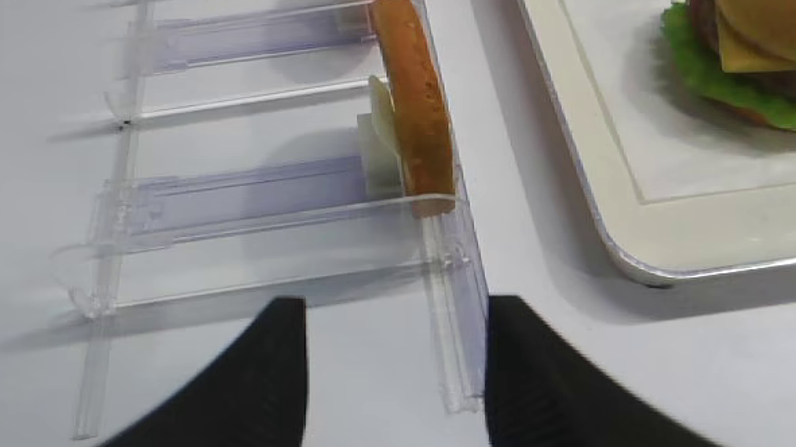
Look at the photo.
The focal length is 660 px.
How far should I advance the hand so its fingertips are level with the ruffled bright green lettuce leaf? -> 0.263 metres
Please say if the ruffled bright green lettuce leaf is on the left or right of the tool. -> Right
